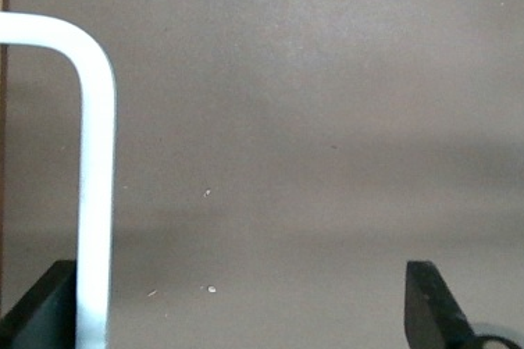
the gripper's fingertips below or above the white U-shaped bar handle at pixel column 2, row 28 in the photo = below
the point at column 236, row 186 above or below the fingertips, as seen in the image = above
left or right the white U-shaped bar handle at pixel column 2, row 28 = left
